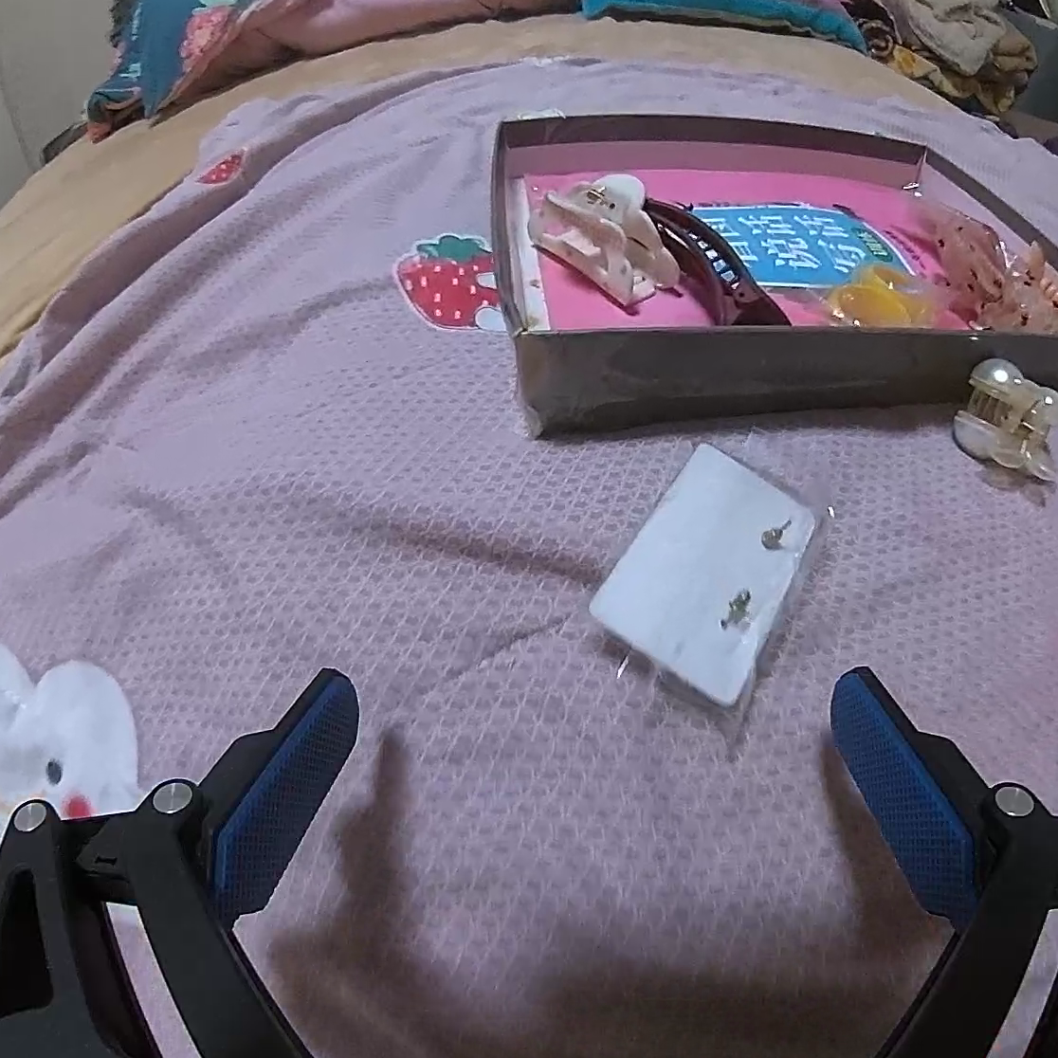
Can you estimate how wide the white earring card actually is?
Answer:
Around 4.0 centimetres, I'd say.
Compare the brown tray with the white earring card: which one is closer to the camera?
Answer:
The closer one is the white earring card.
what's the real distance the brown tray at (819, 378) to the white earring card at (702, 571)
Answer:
roughly 8.3 centimetres
